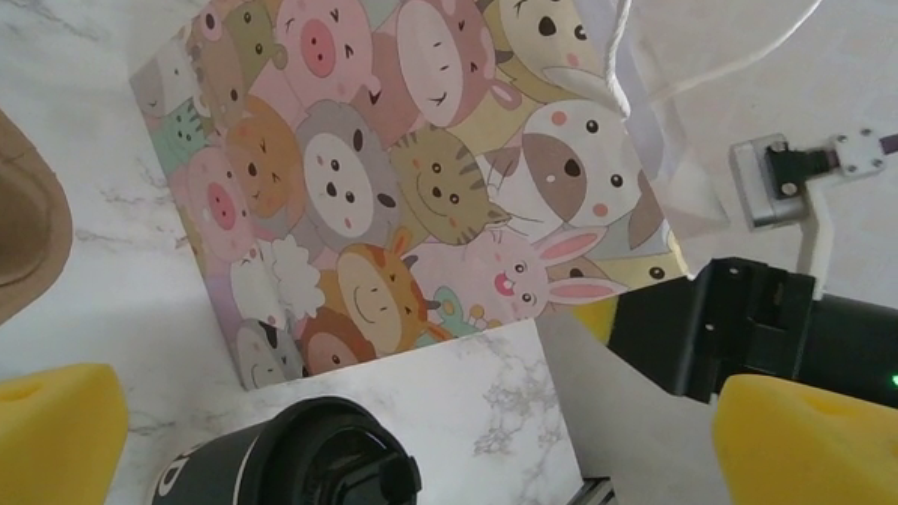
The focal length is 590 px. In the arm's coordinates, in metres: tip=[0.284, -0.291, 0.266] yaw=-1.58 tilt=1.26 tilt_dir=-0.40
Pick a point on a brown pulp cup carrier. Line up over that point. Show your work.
Brown pulp cup carrier: pixel (3, 220)
Spot straight below the gripper: left of the picture
Gap right in the picture ≈ -0.030 m (as if seen from straight overhead; perspective puts the point's pixel right of the landing spot)
Gap up in the picture ≈ 0.094 m
Picture right, in the arm's axes = (cos(yaw), sin(yaw)) = (cos(-1.58), sin(-1.58)) = (-0.009, -1.000)
Picture up, in the arm's axes = (-sin(yaw), cos(yaw)) = (1.000, -0.009)
Move = gap right × picture right + gap up × picture up = -0.030 × (-0.009, -1.000) + 0.094 × (1.000, -0.009) = (0.094, 0.029) m
Goal = tip + move = (0.284, -0.291) + (0.094, 0.029) = (0.378, -0.262) m
Distance to move = √(0.094² + 0.029²) = 0.098 m
Lined up before the move (within 0.02 m)? 0.098 ≥ 0.02, so no
